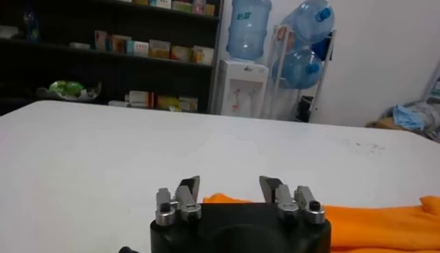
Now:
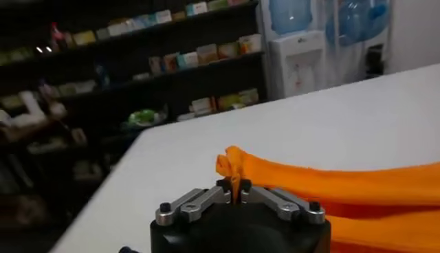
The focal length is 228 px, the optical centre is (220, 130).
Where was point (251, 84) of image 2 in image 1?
[194, 93]
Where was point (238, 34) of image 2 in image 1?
[194, 42]
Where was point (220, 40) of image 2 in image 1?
[175, 41]
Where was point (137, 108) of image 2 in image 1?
[64, 78]
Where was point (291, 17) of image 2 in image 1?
[245, 45]
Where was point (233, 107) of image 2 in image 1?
[170, 110]
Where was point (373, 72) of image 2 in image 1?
[299, 118]
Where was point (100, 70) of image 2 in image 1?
[29, 20]
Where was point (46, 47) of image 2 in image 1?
out of view
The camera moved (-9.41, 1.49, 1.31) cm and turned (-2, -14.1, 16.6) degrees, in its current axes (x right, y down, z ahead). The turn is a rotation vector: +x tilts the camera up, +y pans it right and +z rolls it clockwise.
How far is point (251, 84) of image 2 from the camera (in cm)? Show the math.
Match in image 1: (194, 93)
Lens distortion: small
Corrected for the turn = (194, 93) rotated by (2, 14.1, -16.6) degrees = (239, 86)
Shift in x = 239 − 251 = -12 px
Pixels from centre = 239 − 220 = 19 px
Depth = (focal length × move right − pixels from centre × move ahead) ÷ shift = (228 × (-9.41) − 19 × 1.31) ÷ (-12) = (-2145.48 − 24.89) ÷ (-12) = -2170.37 ÷ (-12) = 180.9 cm
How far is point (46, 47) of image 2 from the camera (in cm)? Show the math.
Match in image 1: out of view, so can't triangulate
Depth by eye ≈ 157.9 cm
